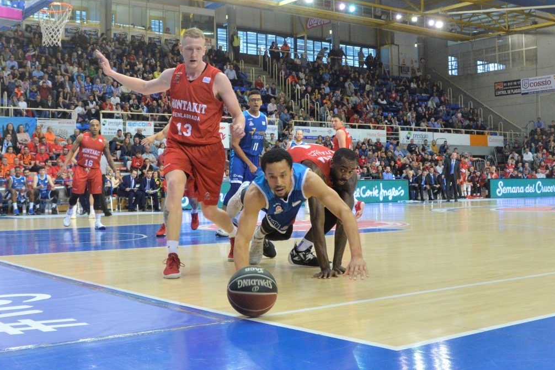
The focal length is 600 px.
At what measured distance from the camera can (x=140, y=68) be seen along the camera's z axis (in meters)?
24.9

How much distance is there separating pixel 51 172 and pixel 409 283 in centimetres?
1527

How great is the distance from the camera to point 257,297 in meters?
3.72

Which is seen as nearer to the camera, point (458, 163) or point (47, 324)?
point (47, 324)

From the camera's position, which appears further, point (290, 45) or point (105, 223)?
point (290, 45)

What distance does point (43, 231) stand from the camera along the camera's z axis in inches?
437

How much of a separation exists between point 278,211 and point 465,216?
1023 cm

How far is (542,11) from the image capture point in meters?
35.4

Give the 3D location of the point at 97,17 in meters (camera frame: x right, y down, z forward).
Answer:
(-9.14, -8.49, 30.39)

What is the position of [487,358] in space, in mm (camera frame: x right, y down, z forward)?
(994, 819, 2838)

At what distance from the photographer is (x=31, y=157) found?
18.1 meters

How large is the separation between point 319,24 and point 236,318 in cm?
3245

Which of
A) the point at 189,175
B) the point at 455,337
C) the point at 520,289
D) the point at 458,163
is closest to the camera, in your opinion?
the point at 455,337

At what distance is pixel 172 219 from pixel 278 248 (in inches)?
102

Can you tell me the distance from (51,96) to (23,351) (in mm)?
19409

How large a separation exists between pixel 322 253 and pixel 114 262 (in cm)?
254

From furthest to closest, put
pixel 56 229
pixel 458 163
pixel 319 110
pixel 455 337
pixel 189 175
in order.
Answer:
pixel 319 110, pixel 458 163, pixel 56 229, pixel 189 175, pixel 455 337

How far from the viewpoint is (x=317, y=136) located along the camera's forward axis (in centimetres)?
2632

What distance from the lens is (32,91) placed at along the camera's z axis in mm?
20786

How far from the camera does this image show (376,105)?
34522mm

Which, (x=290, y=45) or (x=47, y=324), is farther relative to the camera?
(x=290, y=45)

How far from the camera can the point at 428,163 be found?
93.4 ft

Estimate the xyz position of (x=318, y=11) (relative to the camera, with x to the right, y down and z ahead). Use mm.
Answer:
(2159, -9112, 31458)
